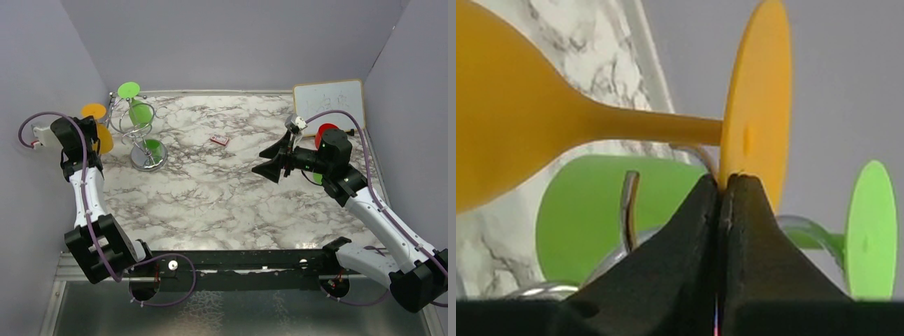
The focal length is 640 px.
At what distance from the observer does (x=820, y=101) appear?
56.7 cm

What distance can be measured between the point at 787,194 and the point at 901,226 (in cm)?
11.5

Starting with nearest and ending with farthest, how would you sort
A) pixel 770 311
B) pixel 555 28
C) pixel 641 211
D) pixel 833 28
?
pixel 770 311 < pixel 641 211 < pixel 555 28 < pixel 833 28

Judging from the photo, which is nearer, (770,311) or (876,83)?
(770,311)

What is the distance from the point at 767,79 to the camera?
6.50 inches

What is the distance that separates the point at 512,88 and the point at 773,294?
120 mm

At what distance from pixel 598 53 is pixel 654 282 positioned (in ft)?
1.51

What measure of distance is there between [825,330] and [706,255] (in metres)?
0.07

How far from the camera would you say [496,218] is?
44.3cm

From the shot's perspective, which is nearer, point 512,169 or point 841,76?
point 512,169

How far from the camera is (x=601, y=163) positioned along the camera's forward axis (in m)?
0.36

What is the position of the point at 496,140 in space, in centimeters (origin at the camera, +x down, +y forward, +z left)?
(-0.8, 17.6, 4.9)

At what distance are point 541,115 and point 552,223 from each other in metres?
0.16

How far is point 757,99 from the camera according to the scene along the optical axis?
0.16 m

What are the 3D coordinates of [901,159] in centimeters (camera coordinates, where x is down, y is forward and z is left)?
(-0.7, 55.7, -20.0)

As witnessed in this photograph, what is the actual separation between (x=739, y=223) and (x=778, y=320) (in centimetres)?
7.6

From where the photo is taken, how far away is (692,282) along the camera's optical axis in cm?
8.7

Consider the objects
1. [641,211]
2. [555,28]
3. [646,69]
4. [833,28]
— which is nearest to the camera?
[641,211]

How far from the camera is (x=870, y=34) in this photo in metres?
0.51

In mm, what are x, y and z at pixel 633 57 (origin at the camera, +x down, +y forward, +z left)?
(-99, 572, 41)

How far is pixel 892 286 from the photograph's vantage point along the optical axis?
30.3cm

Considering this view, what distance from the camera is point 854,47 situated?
1.722ft

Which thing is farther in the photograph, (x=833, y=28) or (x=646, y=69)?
(x=646, y=69)
